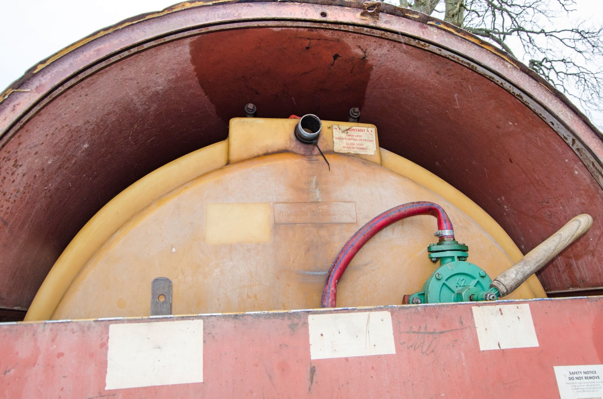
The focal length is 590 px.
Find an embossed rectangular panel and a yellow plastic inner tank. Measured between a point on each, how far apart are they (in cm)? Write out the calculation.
Embossed rectangular panel: pixel (314, 212), depth ≈ 169.1 cm
Yellow plastic inner tank: pixel (264, 229), depth ≈ 164.4 cm
Offset in the image plane ≈ 14.9 cm
Depth offset = 169.1 − 164.4 = 4.7 cm
Distance = √(offset in the image plane² + depth offset²) = √(14.9² + 4.7²) = 15.6 cm
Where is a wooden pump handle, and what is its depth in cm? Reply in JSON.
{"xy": [541, 254], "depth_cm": 150.4}
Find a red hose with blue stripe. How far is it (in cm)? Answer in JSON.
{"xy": [371, 233], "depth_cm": 160.5}
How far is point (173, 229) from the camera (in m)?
1.624
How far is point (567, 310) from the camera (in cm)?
134.3
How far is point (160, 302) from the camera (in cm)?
155.9
